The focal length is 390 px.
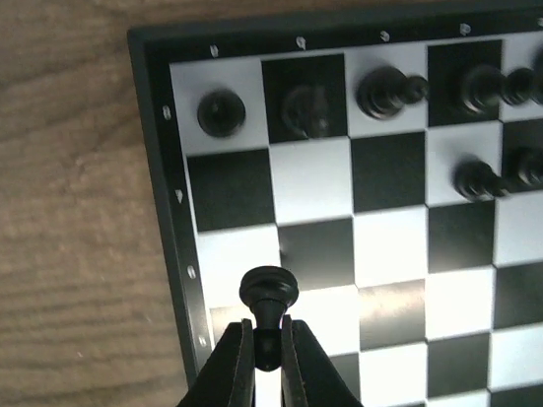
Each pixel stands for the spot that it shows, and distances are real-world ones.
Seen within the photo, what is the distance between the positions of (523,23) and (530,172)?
5.8 cm

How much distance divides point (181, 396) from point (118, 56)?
0.517ft

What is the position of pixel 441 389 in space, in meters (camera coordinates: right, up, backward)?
(0.081, -0.089, -0.184)

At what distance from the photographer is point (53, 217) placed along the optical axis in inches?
6.33

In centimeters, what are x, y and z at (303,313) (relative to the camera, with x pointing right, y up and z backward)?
(1.4, -4.7, -16.6)

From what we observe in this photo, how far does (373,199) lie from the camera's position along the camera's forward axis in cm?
15.7

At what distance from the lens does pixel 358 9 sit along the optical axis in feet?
0.460

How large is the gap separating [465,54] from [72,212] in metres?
0.170

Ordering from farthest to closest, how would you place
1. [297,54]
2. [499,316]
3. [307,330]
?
[499,316], [297,54], [307,330]

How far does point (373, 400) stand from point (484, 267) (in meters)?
0.080

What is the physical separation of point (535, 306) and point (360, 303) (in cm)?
8.5

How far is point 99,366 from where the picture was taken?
0.587ft

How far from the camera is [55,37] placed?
14.5 cm

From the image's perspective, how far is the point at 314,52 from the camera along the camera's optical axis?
141 millimetres

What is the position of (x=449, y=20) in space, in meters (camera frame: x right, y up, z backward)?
(0.067, 0.069, -0.144)

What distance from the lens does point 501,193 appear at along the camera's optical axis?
0.488ft

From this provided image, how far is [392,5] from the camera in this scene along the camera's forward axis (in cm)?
14.1

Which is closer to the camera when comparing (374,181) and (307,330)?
(307,330)

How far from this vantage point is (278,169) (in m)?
0.150

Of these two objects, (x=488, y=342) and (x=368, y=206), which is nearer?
(x=368, y=206)

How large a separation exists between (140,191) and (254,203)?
50 mm

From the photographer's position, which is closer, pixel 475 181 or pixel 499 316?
pixel 475 181

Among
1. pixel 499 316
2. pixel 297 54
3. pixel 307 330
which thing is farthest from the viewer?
pixel 499 316
